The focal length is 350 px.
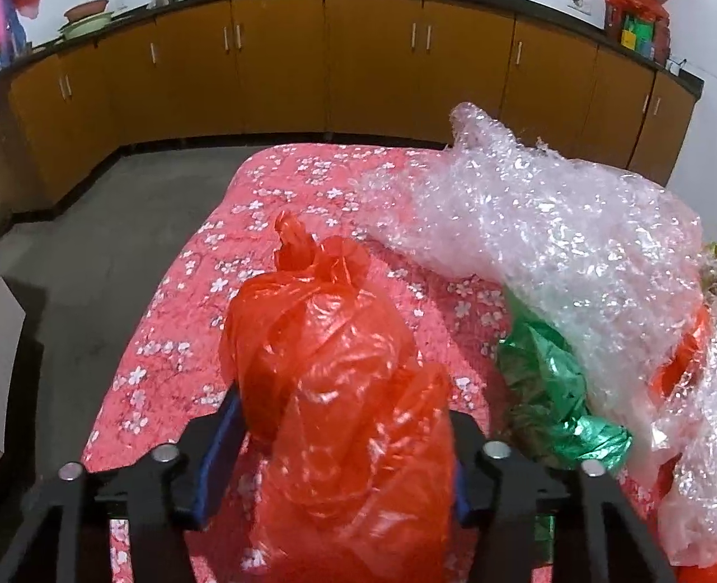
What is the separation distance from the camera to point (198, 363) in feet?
0.465

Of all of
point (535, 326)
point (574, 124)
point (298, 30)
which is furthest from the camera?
point (574, 124)

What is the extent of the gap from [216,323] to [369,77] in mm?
1371

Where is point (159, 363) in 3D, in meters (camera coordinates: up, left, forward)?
(-0.034, 0.093, 0.140)

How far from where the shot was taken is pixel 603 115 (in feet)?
3.732

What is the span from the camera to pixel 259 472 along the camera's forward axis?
0.362ft

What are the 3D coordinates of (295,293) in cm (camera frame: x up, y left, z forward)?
(-0.1, 1.7, 9.4)

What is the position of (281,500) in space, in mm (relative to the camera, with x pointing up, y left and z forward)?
(-51, 18, 71)

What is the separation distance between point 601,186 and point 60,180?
1.747m

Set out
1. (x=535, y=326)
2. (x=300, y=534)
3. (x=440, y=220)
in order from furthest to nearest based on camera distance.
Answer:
1. (x=440, y=220)
2. (x=535, y=326)
3. (x=300, y=534)

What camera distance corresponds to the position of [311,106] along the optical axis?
130.3 centimetres

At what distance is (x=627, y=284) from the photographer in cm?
9.2

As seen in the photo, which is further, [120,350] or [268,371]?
[120,350]

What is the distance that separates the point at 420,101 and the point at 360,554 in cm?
149.4

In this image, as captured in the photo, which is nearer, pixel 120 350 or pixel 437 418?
pixel 437 418

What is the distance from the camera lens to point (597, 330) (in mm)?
95

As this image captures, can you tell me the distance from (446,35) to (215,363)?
1.424 meters

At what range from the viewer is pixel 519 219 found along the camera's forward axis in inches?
4.52

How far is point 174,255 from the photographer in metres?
0.924

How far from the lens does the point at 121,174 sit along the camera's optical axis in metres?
1.316

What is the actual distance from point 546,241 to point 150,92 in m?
1.764

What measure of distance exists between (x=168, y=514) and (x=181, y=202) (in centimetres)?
129.3
